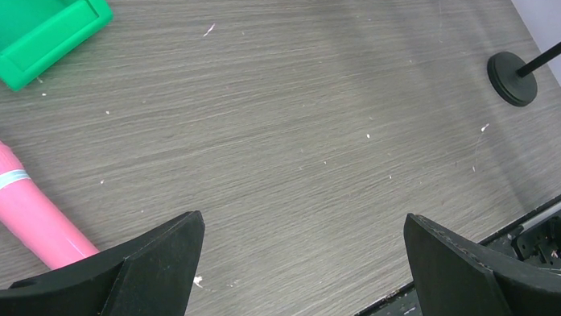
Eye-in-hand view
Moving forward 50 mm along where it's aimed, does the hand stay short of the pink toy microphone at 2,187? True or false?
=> true
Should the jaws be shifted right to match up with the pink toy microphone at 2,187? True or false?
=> false
